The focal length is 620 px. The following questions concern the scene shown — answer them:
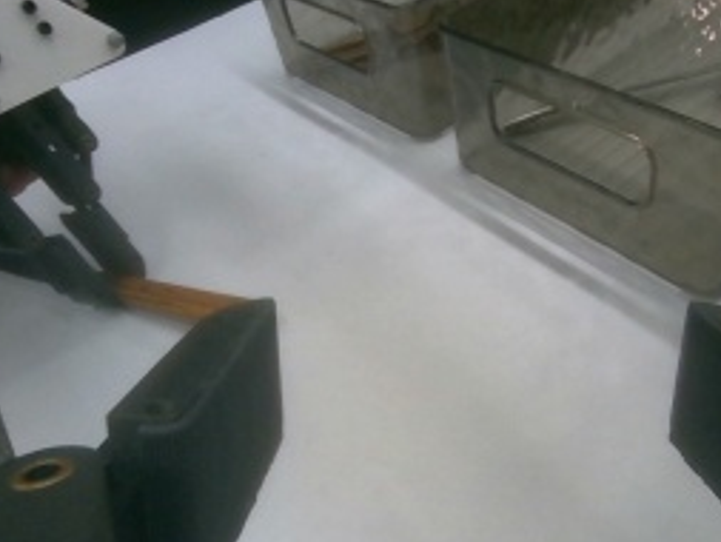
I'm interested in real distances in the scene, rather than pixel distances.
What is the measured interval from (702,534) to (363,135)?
0.882 feet

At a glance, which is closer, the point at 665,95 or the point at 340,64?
the point at 665,95

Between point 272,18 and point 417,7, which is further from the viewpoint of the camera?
point 272,18

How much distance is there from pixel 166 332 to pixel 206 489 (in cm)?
22.7

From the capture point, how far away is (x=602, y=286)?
0.824 feet

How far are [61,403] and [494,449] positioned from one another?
18.2cm

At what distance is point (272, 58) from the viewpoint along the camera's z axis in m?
0.460

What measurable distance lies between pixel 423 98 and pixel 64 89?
11.77 inches

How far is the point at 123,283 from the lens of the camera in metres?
0.301

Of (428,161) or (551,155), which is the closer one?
(551,155)

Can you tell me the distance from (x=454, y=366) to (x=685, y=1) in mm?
323

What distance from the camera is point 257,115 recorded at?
40.6 cm

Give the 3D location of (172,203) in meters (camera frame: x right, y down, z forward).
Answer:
(-0.103, -0.037, 0.355)

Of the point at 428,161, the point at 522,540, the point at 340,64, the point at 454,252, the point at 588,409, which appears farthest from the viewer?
the point at 340,64

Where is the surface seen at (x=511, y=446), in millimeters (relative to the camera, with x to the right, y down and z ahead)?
(53, 62, 211)

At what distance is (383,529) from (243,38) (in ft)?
1.323

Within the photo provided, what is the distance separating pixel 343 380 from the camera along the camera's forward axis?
9.71 inches

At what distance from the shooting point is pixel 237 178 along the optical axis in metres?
0.361

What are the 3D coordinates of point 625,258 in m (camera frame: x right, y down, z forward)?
(0.115, -0.006, 0.259)

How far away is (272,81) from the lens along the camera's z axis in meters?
0.435

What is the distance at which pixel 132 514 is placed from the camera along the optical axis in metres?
0.067

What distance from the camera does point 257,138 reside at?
0.388 m

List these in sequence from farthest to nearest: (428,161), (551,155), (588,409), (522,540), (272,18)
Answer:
(272,18)
(428,161)
(551,155)
(588,409)
(522,540)
